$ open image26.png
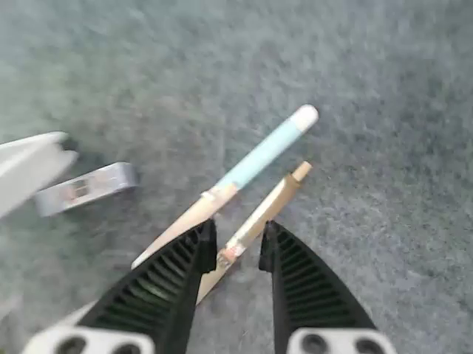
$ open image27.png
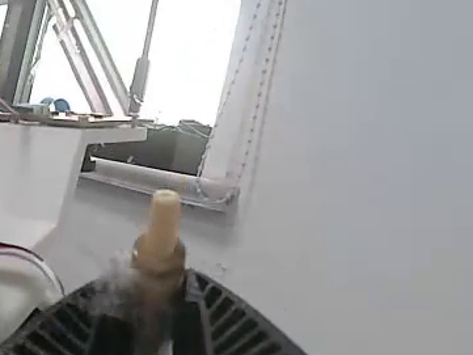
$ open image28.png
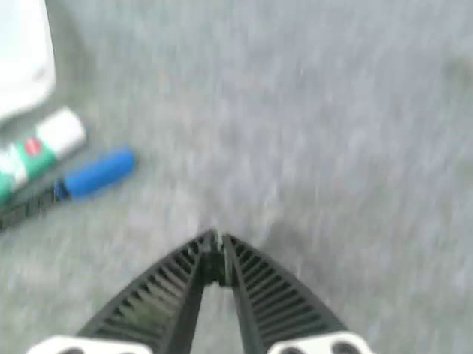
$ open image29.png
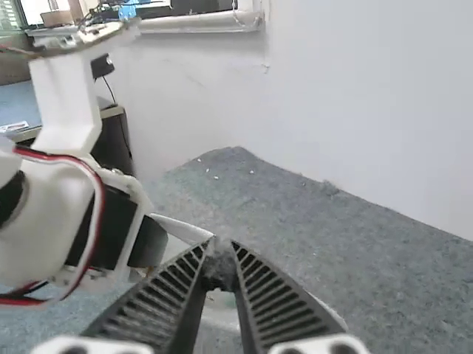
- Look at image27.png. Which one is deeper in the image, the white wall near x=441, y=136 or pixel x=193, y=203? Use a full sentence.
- Comparing pixel x=193, y=203 with the white wall near x=441, y=136, the object at greater depth is pixel x=193, y=203.
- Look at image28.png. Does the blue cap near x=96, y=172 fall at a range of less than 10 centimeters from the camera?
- no
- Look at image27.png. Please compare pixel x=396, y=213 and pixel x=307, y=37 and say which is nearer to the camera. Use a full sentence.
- Comparing pixel x=396, y=213 with pixel x=307, y=37, the nearer to the camera is pixel x=396, y=213.
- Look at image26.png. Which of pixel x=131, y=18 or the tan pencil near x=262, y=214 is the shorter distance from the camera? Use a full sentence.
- Of pixel x=131, y=18 and the tan pencil near x=262, y=214, the lower depth value goes to the tan pencil near x=262, y=214.
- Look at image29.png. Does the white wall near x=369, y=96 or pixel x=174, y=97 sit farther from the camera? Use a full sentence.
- Looking at the white wall near x=369, y=96 and pixel x=174, y=97, the one further back is pixel x=174, y=97.
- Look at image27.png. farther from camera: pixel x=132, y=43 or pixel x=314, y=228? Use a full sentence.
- Between pixel x=132, y=43 and pixel x=314, y=228, the object deeper in the scene is pixel x=132, y=43.
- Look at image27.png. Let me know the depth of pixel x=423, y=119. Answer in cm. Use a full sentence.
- The distance between the lens and pixel x=423, y=119 is 48.4 centimeters.
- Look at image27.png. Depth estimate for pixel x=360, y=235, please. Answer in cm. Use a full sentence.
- Looking through the camera, pixel x=360, y=235 is about 49.9 centimeters away.
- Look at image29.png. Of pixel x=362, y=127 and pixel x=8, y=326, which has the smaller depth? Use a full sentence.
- Measured from the camera, the closer of pixel x=362, y=127 and pixel x=8, y=326 is pixel x=8, y=326.
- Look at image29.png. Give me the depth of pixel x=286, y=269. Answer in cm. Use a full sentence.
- The camera is separated from pixel x=286, y=269 by 37.9 centimeters.
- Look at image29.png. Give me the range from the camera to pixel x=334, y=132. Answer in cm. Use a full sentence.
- Measured from the camera, pixel x=334, y=132 is 48.3 centimeters away.
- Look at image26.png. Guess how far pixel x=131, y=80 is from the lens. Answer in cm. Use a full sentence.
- The z-distance from the camera to pixel x=131, y=80 is 23.0 centimeters.
